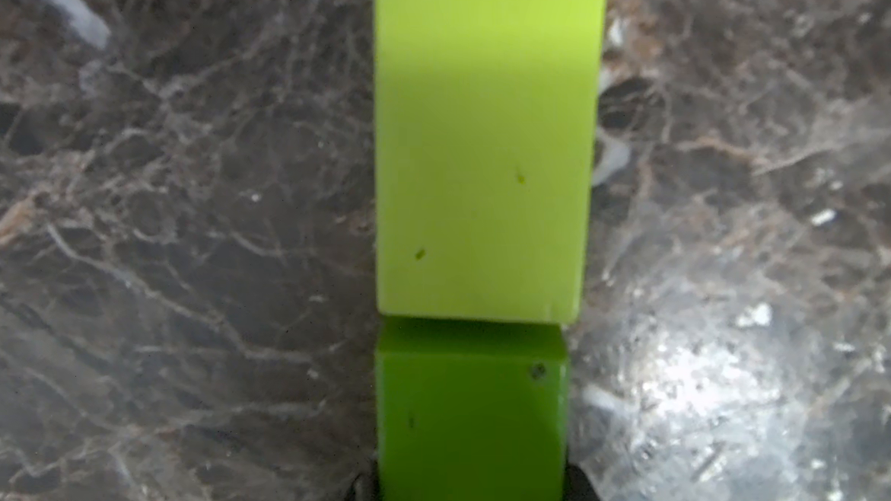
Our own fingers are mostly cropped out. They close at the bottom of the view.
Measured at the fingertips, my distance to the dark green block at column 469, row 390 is 3.1 centimetres.
